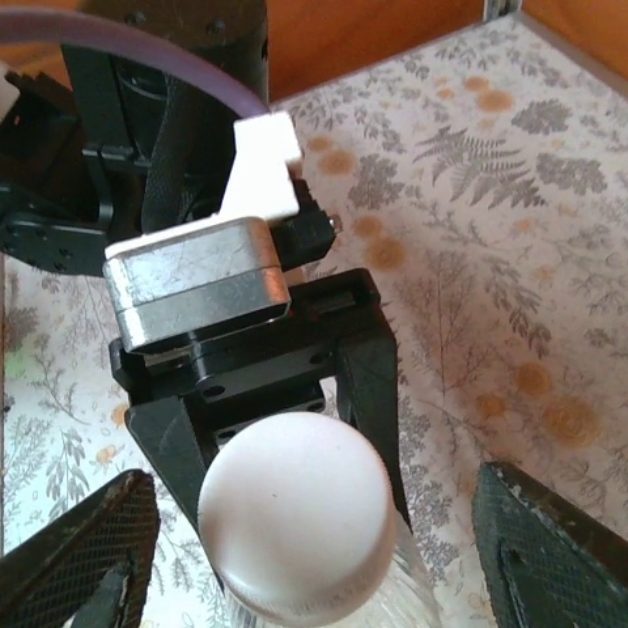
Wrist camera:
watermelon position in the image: Not visible.
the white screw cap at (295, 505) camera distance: 3.9 inches.
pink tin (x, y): Not in the image.
